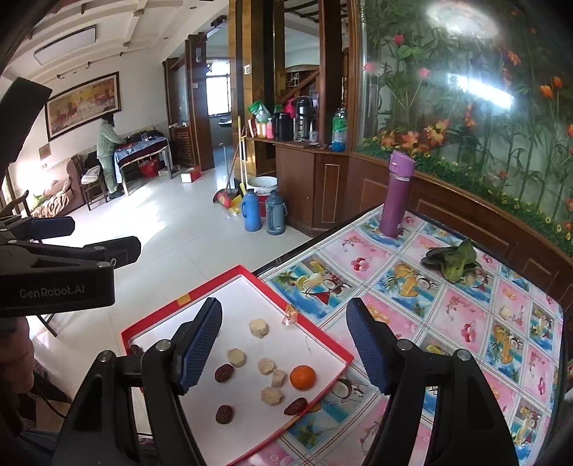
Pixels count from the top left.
Judging from the image, how far is the spot at (x=450, y=197) from the spot at (x=251, y=213)?
[A] 1.50 m [B] 2.92 m
Answer: A
If you measured straight from the spot at (x=265, y=391) to the spot at (x=266, y=356) with a ruler, what would you get?
[A] 0.28 m [B] 0.03 m [C] 0.13 m [D] 0.06 m
Answer: D
Do you think the spot at (x=242, y=185) or the spot at (x=266, y=356) is closer to the camera?
[A] the spot at (x=242, y=185) [B] the spot at (x=266, y=356)
Answer: B
How far would I have to move to get from the spot at (x=242, y=185) to the spot at (x=365, y=206) in a straight line?
[A] 2.71 m [B] 1.32 m
Answer: B
What's the depth to the spot at (x=251, y=213)?
[A] 1.11 m [B] 1.83 m [C] 3.03 m [D] 0.67 m
Answer: B
